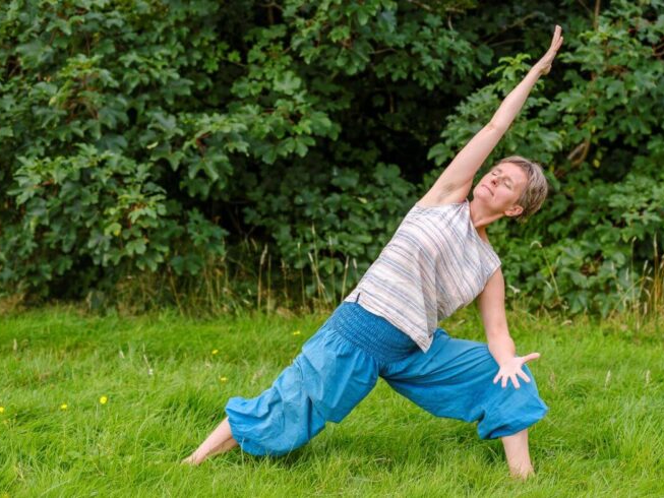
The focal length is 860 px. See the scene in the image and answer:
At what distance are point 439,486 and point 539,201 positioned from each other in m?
1.08

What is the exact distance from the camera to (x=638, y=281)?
5.37 meters

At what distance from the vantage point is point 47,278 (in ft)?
18.0

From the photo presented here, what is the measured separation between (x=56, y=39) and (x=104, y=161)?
2.53 ft

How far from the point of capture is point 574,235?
19.8 feet

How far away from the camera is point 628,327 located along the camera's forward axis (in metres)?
5.15

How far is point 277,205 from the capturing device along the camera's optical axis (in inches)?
228

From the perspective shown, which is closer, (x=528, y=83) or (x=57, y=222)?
(x=528, y=83)

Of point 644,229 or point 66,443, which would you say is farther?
point 644,229

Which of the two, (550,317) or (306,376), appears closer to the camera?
(306,376)

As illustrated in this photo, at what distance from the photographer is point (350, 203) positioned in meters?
5.74

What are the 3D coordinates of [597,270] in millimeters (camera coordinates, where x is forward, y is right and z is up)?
(5578, 1735, -143)

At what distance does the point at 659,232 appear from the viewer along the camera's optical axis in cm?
570

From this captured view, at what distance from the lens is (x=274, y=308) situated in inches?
224

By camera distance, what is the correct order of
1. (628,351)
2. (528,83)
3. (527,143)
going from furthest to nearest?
(527,143)
(628,351)
(528,83)

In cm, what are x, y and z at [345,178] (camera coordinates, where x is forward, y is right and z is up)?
(580, 9, 48)

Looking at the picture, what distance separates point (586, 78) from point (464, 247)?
4409 millimetres

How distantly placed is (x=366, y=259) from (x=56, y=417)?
8.84ft

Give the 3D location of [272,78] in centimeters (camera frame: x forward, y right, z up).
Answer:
(549, -38, 109)

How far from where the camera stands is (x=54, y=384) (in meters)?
3.99

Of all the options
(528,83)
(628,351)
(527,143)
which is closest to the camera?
(528,83)

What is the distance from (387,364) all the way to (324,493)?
50 centimetres

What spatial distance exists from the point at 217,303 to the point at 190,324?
39 cm
